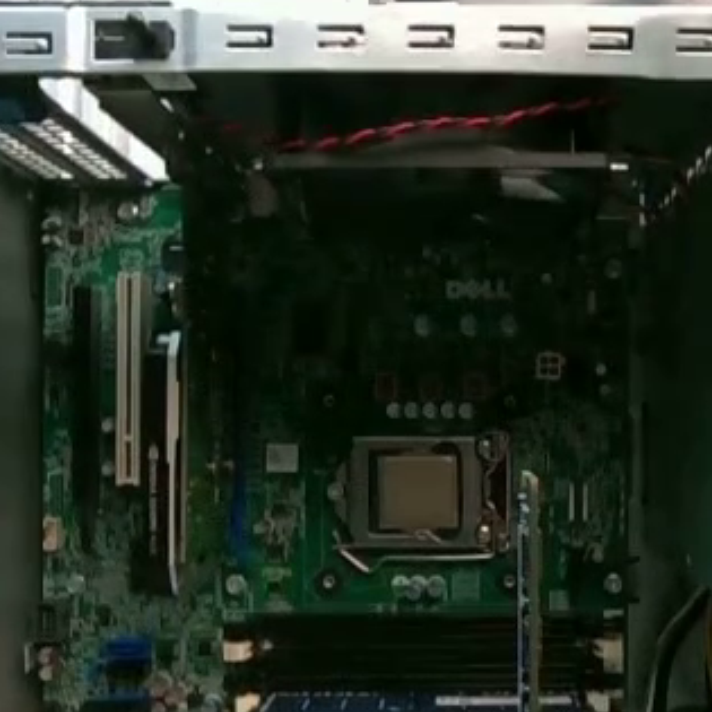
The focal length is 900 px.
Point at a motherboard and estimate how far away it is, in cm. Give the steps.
Location: (313, 383)
Opposite edges: (44, 474), (631, 474)
Size in the image = 631 - 44 = 587 px
True size ≈ 24.5 cm
Distance from the camera = focal length · true size / size in the image = 900 · 24.5 / 587 = 37.6 cm
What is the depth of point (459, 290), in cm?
37.5
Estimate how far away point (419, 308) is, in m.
0.375
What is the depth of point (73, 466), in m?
0.366
